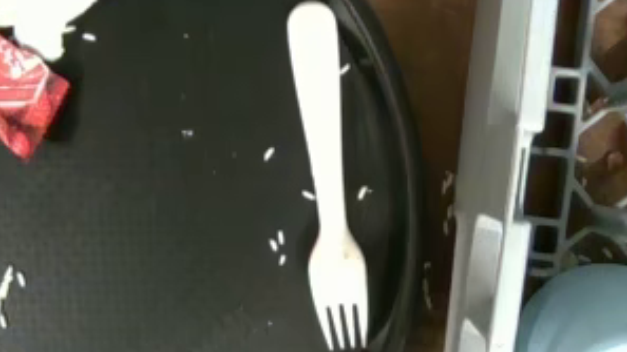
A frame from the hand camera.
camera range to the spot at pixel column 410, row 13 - 320 millimetres.
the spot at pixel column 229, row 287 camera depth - 328 millimetres.
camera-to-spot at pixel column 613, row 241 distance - 302 millimetres.
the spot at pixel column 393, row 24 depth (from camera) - 321 millimetres.
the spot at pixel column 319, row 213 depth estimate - 315 millimetres.
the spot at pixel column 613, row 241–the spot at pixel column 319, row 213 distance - 133 millimetres.
